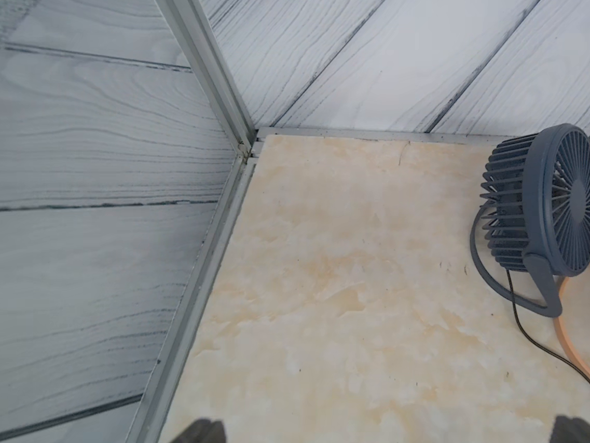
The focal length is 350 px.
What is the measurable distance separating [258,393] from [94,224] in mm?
204

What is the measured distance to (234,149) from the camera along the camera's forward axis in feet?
1.70

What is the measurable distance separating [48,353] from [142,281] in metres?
0.10

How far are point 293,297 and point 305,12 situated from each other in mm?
286

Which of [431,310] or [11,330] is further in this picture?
[431,310]

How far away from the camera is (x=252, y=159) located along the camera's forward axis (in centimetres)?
50.9

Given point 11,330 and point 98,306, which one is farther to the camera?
point 98,306

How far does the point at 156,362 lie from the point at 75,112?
0.25 meters

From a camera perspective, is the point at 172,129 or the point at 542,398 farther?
the point at 172,129

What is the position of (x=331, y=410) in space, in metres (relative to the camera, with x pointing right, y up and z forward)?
(0.036, -0.161, 0.315)

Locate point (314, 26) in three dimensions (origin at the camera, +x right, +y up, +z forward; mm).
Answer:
(26, 201, 396)

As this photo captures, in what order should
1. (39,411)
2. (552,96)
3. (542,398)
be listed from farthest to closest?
(552,96) > (39,411) > (542,398)

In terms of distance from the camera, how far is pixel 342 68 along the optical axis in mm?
424

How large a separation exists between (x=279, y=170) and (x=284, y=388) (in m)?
0.25

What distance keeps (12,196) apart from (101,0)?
0.572 feet

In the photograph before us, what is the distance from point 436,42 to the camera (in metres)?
0.36

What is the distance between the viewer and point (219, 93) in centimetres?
47.8

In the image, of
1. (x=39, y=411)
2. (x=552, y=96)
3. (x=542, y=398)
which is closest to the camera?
(x=542, y=398)

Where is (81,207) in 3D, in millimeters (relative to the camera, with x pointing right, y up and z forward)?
(-173, 10, 350)

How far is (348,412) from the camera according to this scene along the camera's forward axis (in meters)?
0.31

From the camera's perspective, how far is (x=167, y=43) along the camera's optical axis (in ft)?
1.38

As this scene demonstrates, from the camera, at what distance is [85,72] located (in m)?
0.35

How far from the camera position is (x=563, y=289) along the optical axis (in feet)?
0.99
